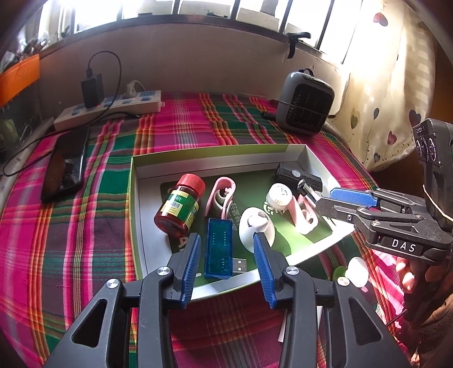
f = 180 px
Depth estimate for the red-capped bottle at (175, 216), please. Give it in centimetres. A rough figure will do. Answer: 13 cm
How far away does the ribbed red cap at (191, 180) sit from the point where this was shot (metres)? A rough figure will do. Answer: 0.16 m
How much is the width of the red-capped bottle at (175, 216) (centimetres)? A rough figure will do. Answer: 3 cm
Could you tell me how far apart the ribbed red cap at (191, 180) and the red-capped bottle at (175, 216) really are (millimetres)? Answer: 42 mm
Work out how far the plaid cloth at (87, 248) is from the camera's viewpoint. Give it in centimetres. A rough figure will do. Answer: 12 cm
